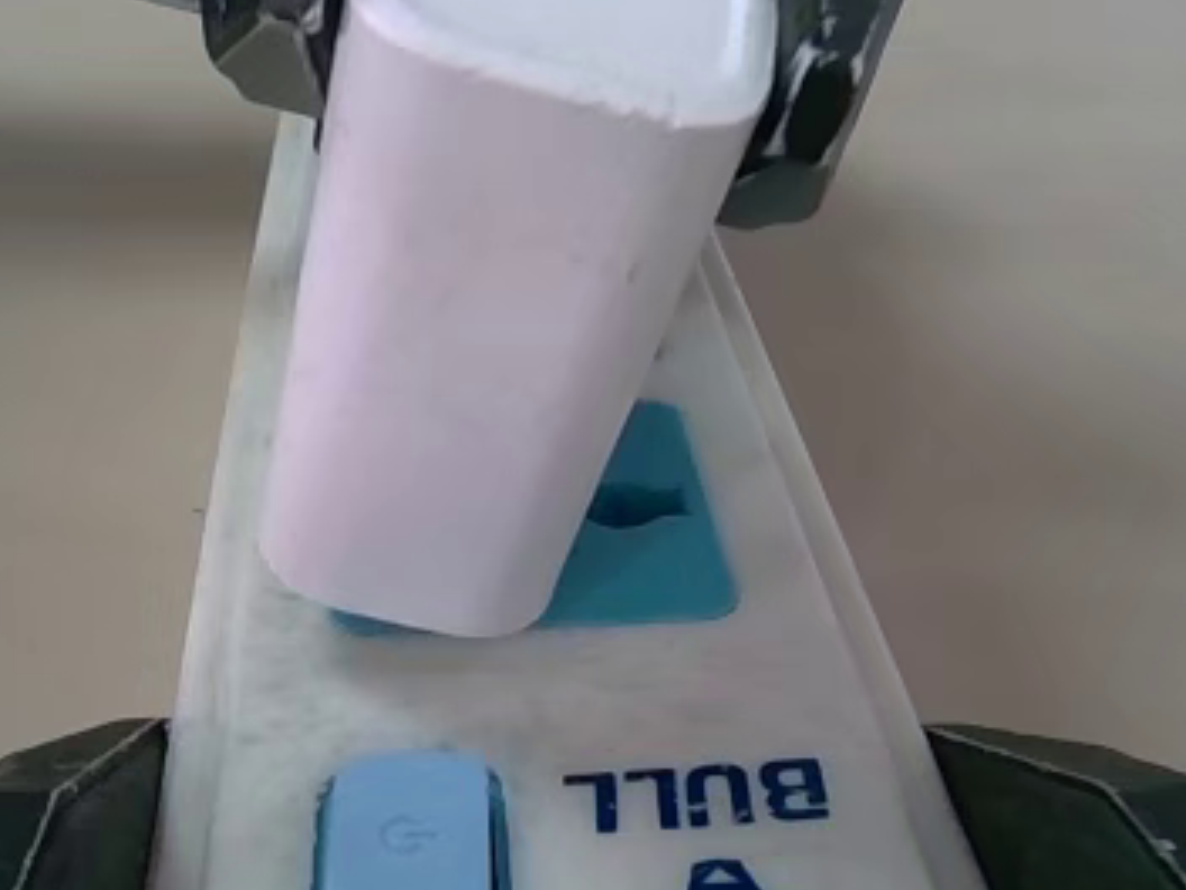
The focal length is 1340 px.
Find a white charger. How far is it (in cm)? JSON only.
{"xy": [530, 241], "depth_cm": 7.7}
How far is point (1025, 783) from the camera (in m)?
0.084
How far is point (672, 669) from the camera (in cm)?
9.9
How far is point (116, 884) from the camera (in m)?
0.082
